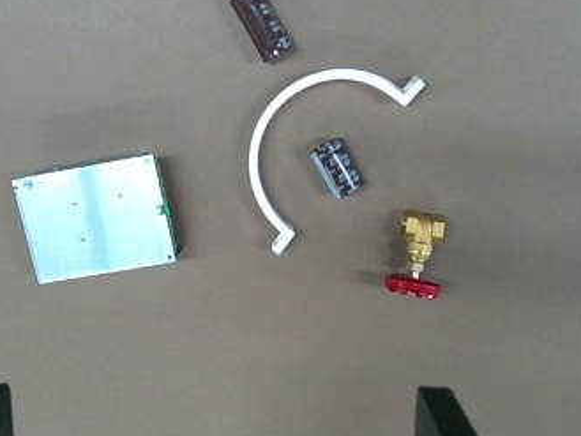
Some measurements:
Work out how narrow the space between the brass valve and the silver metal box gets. 20 cm
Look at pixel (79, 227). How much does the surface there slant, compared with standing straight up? 90°
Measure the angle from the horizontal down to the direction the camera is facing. 75°
